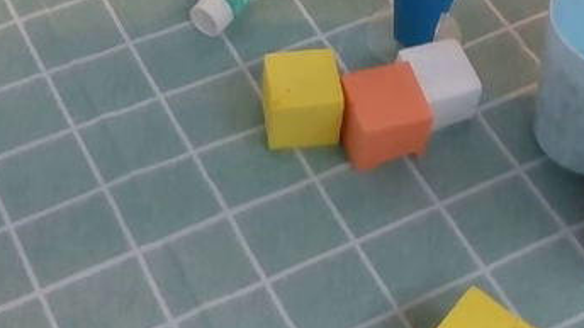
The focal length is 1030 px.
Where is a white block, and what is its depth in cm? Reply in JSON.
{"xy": [449, 79], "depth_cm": 51.3}
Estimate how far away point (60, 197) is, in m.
0.503
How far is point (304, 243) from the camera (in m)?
0.493
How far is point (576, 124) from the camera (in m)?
0.486
